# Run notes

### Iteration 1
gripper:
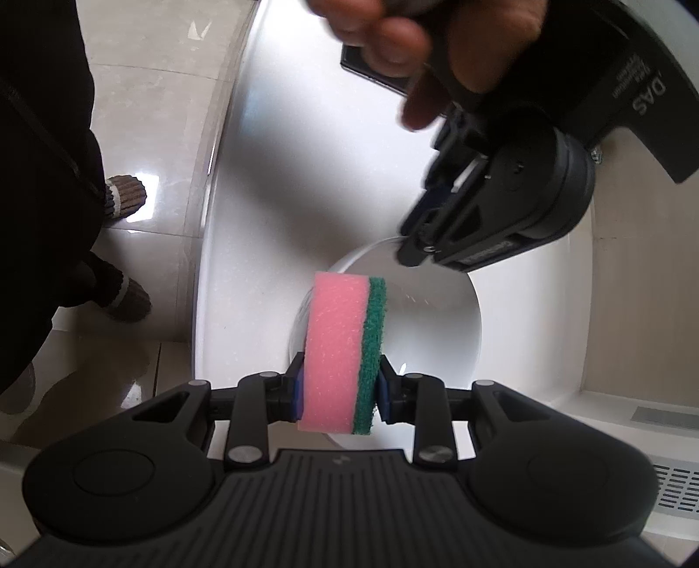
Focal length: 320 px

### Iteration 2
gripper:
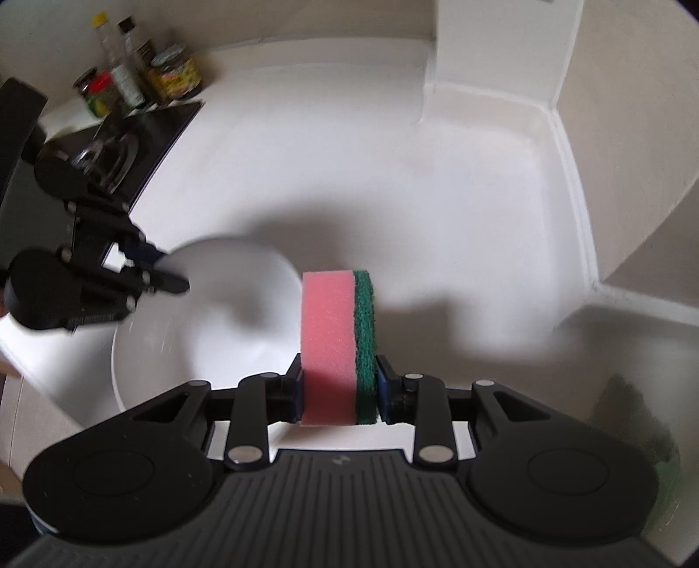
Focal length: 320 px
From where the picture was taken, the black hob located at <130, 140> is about 41.6 centimeters away.
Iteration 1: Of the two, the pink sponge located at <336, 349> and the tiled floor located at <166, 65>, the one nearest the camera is the pink sponge.
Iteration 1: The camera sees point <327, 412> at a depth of 10.9 centimeters.
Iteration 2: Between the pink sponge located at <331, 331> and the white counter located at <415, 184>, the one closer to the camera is the pink sponge.
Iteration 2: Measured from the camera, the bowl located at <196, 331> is 24.3 centimeters away.
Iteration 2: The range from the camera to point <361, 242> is 28.3 centimeters.
